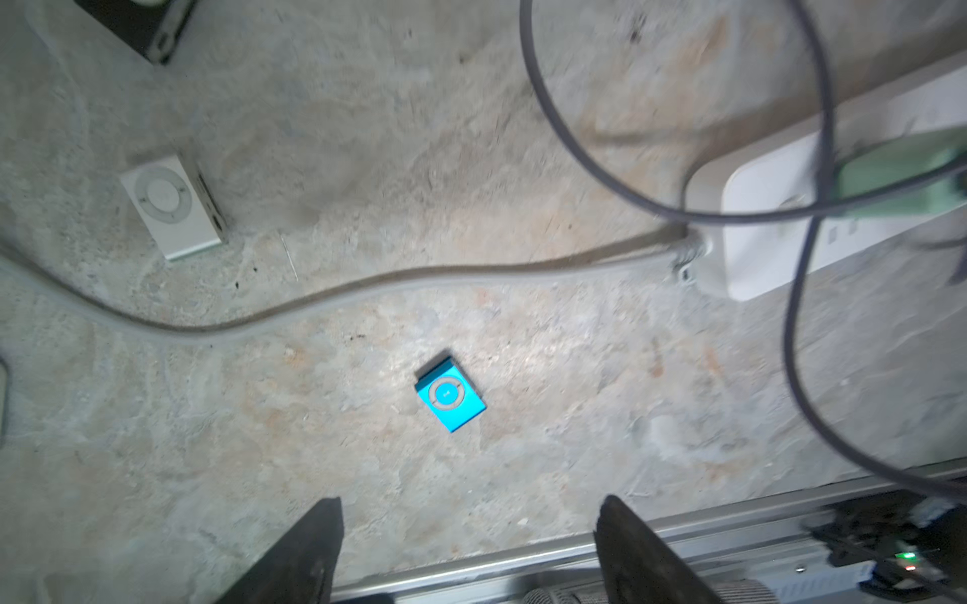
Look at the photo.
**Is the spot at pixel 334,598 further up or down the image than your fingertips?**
Down.

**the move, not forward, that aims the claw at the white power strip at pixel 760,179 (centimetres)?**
right: 14.8 and up: 6.9

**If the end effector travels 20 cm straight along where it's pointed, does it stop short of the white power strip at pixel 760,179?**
No.

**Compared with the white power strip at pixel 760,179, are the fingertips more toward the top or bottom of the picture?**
Bottom.

